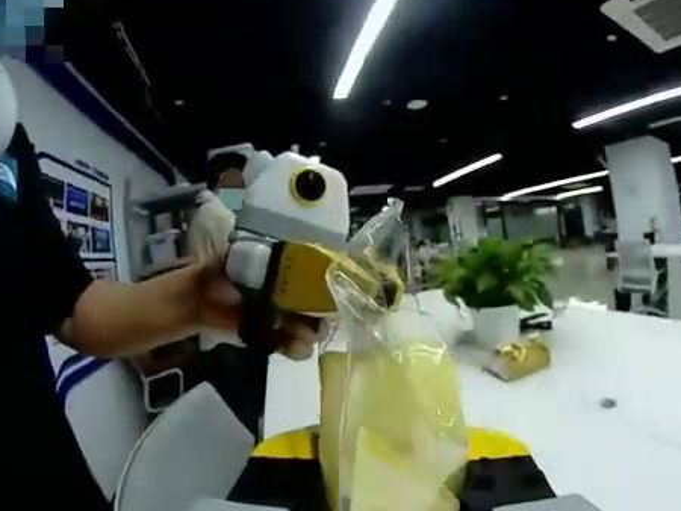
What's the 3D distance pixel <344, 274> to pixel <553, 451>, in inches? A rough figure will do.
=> 18 in.
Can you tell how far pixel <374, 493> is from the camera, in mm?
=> 64 mm.
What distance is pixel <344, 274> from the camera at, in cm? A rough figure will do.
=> 10 cm.
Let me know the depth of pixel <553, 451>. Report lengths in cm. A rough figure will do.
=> 32 cm.
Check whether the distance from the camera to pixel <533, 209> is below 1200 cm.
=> Yes.
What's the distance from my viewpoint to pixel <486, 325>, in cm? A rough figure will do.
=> 78 cm.
